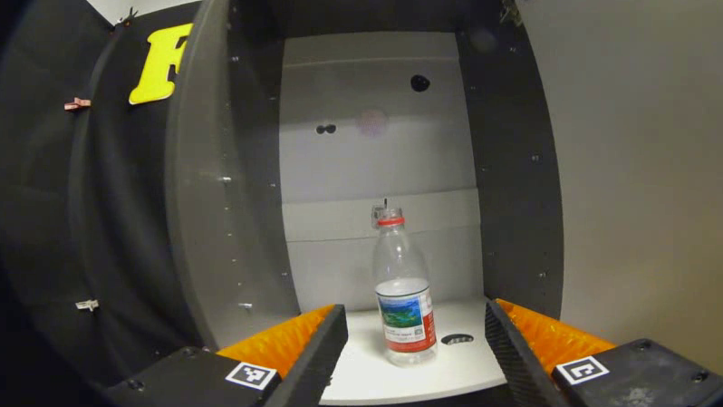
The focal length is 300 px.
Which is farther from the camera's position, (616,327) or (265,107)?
(265,107)

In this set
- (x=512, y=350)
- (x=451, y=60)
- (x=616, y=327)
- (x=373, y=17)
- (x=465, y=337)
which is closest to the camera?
(x=512, y=350)

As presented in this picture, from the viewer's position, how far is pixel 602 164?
6.98 inches

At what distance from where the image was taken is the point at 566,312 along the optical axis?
23.4cm

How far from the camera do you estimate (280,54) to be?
0.49 metres

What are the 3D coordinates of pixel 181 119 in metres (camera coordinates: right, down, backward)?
(-0.166, -0.077, -0.215)

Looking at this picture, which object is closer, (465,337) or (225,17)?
(225,17)

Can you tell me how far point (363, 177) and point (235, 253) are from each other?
0.909 feet

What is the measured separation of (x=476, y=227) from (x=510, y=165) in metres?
0.18

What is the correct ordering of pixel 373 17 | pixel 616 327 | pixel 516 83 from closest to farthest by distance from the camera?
pixel 616 327, pixel 516 83, pixel 373 17

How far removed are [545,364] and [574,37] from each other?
28.5 centimetres

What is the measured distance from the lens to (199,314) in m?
0.22

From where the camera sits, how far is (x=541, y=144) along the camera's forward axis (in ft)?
0.89

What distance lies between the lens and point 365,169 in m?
0.51

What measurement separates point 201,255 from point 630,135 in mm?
379

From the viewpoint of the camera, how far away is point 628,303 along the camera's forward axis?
0.15m

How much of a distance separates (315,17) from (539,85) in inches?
15.90

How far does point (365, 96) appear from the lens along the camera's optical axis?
0.51 metres

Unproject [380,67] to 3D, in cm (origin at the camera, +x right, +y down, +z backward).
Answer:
(3.0, -29.9, -50.7)

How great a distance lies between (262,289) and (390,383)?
215mm

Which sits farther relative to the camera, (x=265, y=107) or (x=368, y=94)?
(x=368, y=94)

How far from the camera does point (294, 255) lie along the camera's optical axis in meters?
0.51

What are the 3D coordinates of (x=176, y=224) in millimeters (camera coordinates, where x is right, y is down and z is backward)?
(-161, 26, -214)
